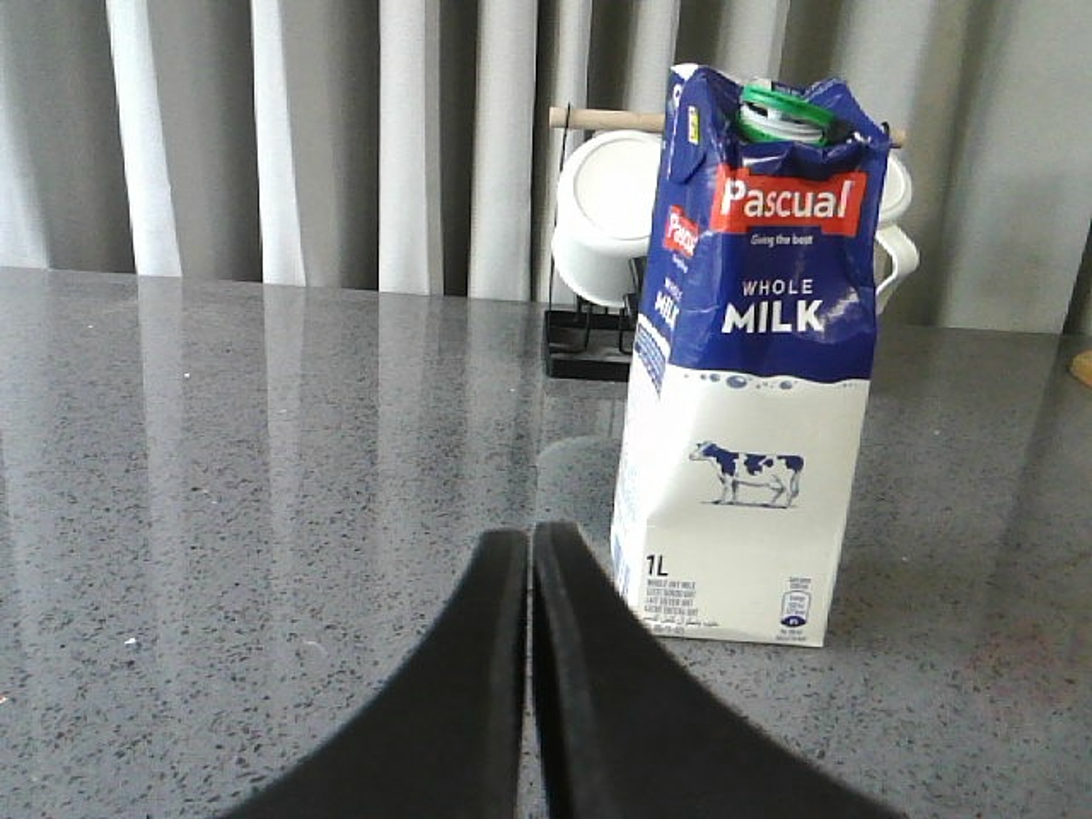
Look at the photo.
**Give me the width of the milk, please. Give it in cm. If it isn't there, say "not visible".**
I'd put it at 9.1 cm.

